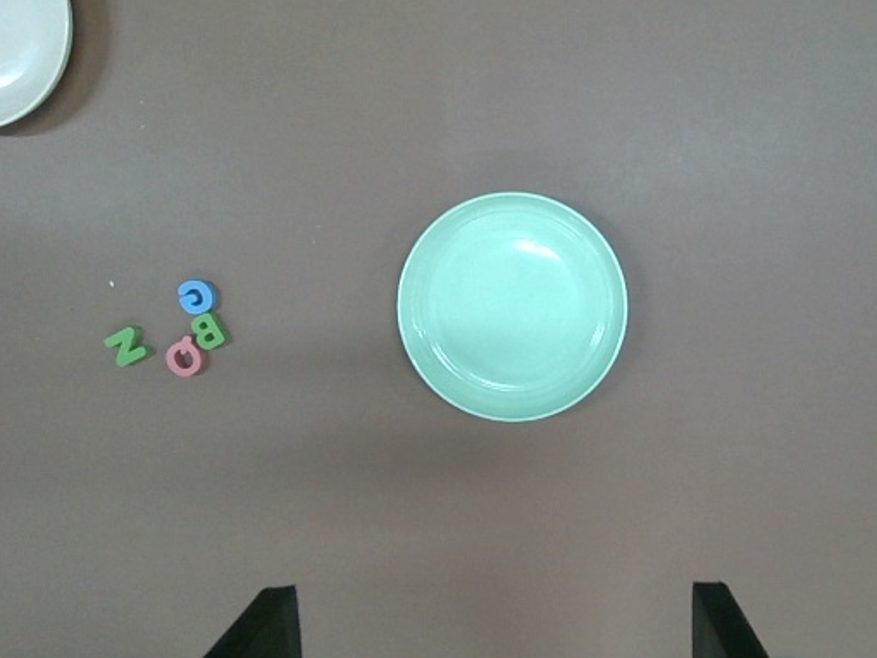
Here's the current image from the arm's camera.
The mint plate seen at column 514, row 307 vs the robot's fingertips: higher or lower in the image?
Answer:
higher
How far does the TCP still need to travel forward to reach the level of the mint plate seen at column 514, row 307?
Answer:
~439 millimeters
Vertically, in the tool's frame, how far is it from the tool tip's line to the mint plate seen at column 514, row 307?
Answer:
51 millimeters up
